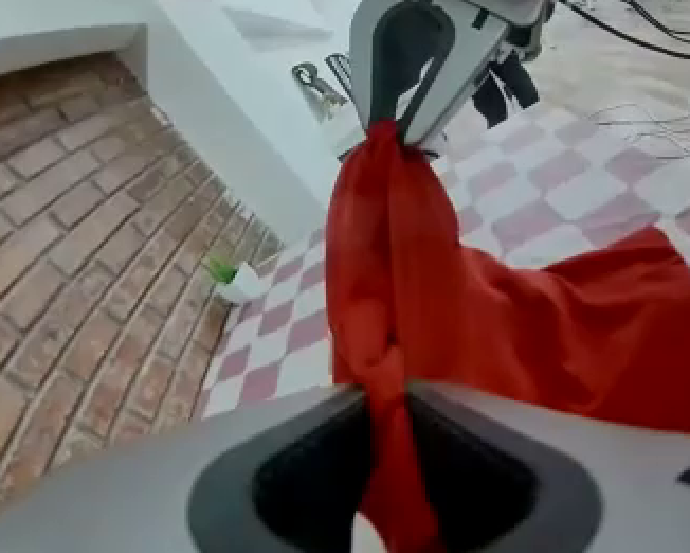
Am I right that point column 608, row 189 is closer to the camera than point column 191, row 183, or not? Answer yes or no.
yes
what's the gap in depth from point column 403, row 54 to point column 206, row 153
26.3 in
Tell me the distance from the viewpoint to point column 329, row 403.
4.1 in
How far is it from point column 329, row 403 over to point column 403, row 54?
8.6 in
